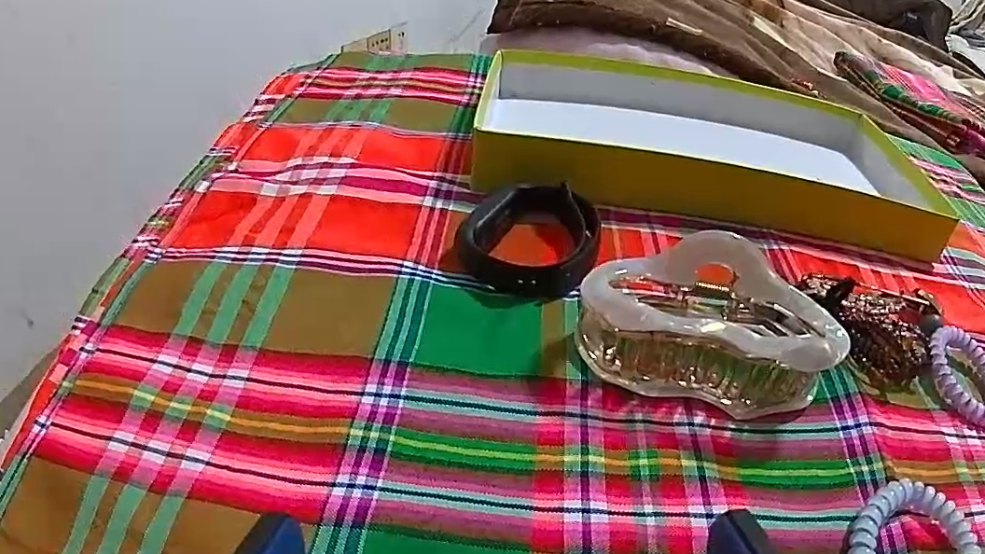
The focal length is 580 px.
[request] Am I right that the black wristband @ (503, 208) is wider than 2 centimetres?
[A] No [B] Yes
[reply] [B]
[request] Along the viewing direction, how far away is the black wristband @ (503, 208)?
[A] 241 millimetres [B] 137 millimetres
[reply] [A]
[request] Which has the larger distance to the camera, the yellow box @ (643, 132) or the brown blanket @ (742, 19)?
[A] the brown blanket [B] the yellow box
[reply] [A]
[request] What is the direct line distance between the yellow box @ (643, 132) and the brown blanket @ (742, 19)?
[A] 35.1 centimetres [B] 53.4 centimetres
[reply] [B]
